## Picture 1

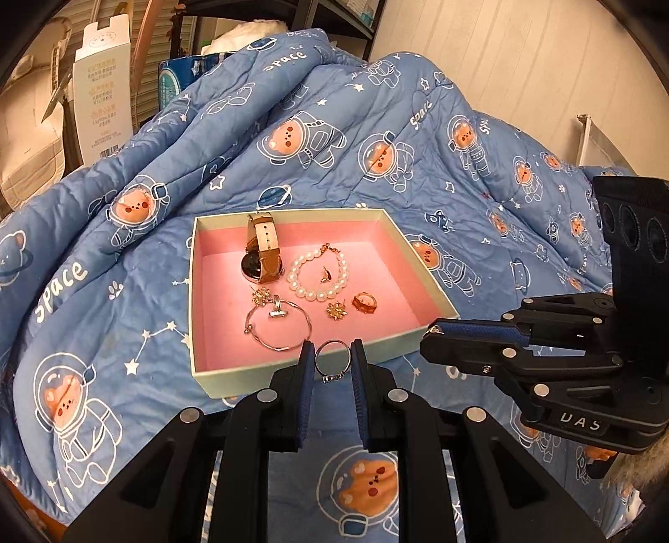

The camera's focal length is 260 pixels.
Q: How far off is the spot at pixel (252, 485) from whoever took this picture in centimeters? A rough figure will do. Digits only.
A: 4
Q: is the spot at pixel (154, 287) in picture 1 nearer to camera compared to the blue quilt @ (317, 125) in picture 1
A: Yes.
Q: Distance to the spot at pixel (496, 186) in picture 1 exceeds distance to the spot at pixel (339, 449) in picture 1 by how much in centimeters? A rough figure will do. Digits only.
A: 28
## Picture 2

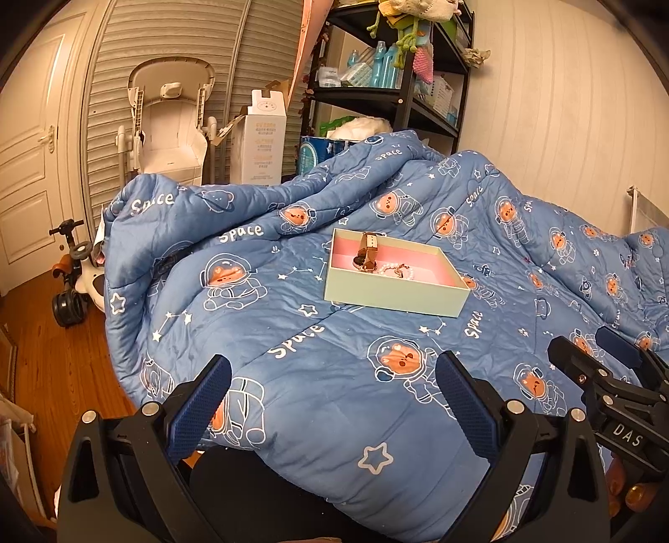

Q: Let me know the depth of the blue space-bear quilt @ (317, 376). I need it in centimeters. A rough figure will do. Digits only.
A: 22
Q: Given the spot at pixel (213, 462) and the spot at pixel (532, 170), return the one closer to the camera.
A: spot at pixel (213, 462)
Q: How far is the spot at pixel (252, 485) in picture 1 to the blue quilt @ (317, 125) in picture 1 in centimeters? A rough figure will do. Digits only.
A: 34
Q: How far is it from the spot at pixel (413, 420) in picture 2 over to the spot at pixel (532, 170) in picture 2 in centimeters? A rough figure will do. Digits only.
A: 154
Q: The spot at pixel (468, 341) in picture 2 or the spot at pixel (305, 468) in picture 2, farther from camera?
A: spot at pixel (468, 341) in picture 2
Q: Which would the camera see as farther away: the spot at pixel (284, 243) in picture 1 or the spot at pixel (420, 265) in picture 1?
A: spot at pixel (284, 243) in picture 1
